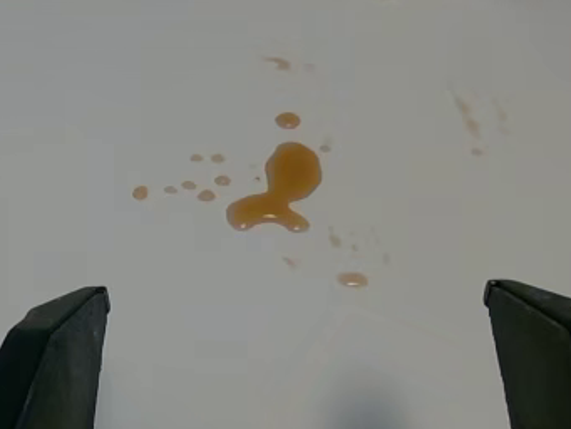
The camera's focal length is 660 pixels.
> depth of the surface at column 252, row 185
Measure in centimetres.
Looks like 22.6 cm.
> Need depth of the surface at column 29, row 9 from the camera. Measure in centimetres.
That's 27.9 cm.
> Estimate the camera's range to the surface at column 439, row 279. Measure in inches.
I'd say 8.3 in.
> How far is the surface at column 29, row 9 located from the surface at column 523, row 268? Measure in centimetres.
Straight line: 21.9 cm.
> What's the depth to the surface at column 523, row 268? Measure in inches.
Roughly 8.7 in.
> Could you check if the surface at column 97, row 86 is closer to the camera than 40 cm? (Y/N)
Y
